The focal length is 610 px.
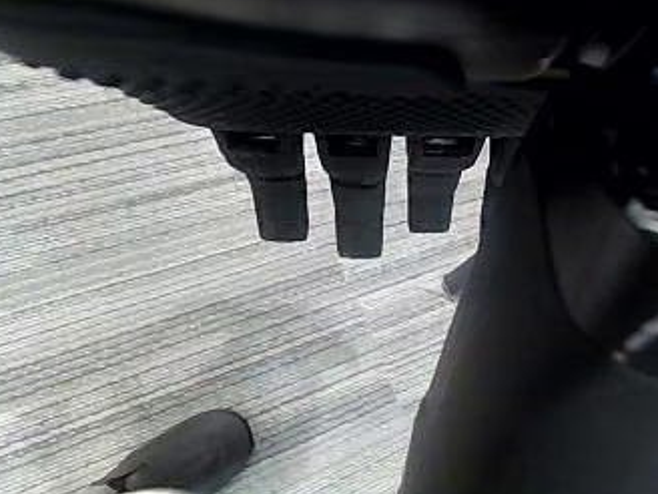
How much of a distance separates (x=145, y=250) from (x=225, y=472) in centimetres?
21.4

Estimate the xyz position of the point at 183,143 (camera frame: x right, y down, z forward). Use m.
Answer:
(-0.137, -0.100, 0.613)

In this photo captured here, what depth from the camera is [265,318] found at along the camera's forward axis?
1.973 feet

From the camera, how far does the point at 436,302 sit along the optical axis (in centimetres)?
62.9

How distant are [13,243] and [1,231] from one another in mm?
15

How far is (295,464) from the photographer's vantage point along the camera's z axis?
58.6 centimetres

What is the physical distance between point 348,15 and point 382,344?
57.1 centimetres

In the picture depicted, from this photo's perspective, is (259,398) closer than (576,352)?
No

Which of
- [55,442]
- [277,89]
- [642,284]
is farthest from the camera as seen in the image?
[55,442]

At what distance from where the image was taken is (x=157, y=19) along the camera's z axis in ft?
0.197

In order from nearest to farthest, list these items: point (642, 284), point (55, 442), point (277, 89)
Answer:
1. point (642, 284)
2. point (277, 89)
3. point (55, 442)

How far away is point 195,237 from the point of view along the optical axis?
60.3cm

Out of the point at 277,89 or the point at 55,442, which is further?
the point at 55,442

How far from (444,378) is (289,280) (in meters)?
0.543

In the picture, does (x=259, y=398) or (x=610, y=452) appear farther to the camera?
(x=259, y=398)

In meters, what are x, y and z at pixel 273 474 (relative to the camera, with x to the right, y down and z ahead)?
(-0.049, 0.212, 0.582)

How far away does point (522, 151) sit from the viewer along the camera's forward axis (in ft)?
0.196

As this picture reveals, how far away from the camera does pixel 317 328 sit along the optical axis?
23.91 inches

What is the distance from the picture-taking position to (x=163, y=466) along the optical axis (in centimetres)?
50.8

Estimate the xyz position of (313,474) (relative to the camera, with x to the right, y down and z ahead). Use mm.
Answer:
(-12, 216, 587)

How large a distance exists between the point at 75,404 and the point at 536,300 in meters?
0.585

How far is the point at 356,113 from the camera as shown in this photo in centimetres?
7.8

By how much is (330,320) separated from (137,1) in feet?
1.838
